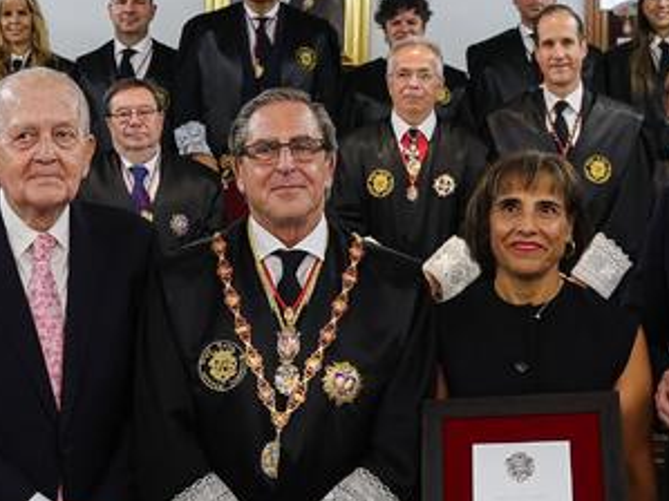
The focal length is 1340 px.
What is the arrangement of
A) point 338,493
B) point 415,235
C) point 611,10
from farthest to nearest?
point 611,10, point 415,235, point 338,493

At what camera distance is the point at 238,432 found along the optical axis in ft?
8.08

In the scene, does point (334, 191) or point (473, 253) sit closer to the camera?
point (473, 253)

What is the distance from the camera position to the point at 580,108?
4.97 meters

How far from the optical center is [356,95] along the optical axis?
20.7 feet

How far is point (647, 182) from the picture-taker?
4854 millimetres

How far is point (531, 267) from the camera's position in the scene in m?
2.59

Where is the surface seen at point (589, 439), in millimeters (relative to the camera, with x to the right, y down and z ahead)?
(440, 327, 2343)

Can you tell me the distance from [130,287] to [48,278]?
0.16 m

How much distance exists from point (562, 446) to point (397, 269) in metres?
0.46

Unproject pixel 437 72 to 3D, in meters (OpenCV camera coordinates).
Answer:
(0.37, -0.63, 4.80)

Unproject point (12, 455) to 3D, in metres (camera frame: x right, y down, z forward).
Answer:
(-0.60, 0.38, 2.48)

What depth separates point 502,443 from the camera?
235cm

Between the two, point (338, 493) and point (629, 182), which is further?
point (629, 182)

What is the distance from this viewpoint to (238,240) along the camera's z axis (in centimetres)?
258

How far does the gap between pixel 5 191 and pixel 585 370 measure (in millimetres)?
1155

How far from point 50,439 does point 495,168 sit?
3.36 feet

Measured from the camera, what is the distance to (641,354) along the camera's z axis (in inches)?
103

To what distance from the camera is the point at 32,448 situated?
2.48 m

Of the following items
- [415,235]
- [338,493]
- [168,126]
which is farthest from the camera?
[168,126]

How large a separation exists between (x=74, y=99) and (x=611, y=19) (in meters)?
5.24

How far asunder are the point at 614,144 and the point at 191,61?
2.09 m

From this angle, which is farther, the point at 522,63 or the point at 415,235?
the point at 522,63
